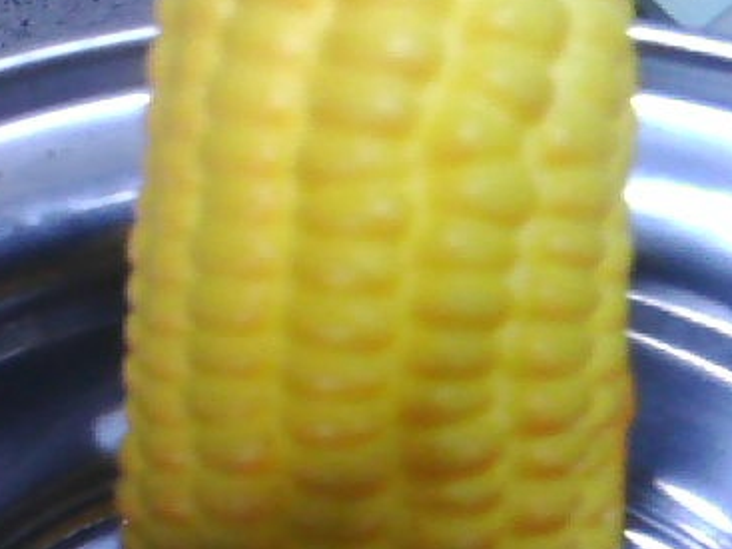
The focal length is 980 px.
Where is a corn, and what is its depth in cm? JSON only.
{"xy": [377, 370], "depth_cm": 7.3}
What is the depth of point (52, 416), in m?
0.136
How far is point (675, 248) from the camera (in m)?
0.119
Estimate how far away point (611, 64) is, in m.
0.077
